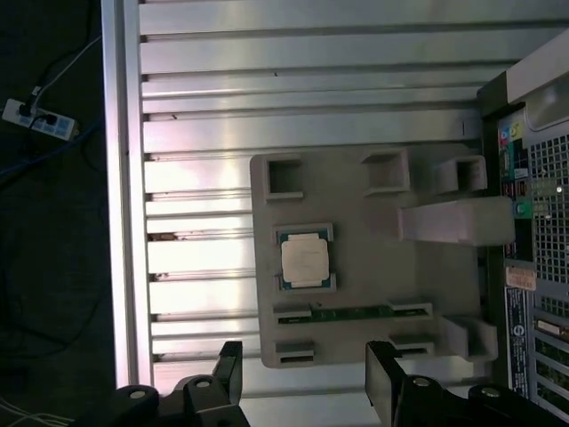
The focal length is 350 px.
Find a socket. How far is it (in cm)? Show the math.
Pixel: (64, 129)
Endpoints: (37, 131), (44, 109)
Span in the image = √((44 - 37)² + (131 - 109)²) = 23 px
True span ≈ 7.6 cm
Depth = focal length × true span / span in the image = 350 × 7.6 / 23 = 115.7 cm
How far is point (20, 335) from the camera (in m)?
1.16
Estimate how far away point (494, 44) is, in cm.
35.3
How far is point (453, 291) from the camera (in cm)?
34.3
